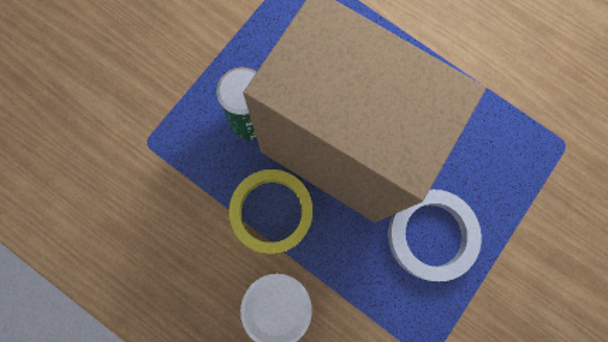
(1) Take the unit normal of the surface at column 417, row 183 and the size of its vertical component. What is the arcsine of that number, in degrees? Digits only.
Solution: 90
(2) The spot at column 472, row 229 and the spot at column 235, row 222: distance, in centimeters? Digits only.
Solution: 28.9
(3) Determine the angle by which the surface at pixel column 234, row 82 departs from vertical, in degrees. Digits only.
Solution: 89
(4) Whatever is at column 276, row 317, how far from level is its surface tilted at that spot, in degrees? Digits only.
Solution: 0
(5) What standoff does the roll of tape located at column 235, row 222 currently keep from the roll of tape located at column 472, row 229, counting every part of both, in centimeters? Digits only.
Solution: 9.8
